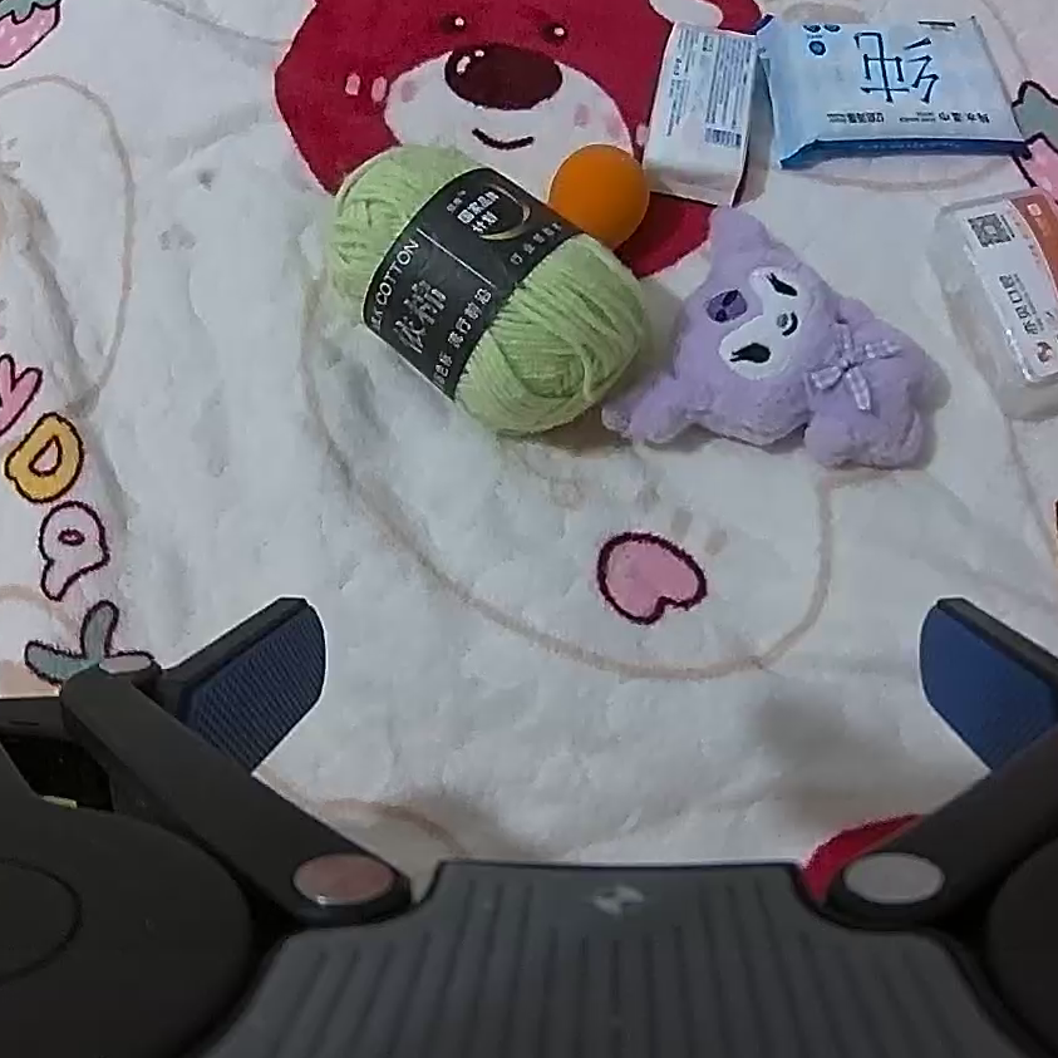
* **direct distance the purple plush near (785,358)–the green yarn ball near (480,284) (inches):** 4.3
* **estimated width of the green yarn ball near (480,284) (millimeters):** 72
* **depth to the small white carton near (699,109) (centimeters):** 39.4
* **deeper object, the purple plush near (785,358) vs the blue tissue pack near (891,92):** blue tissue pack
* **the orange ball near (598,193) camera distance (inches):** 14.4
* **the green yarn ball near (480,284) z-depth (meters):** 0.296
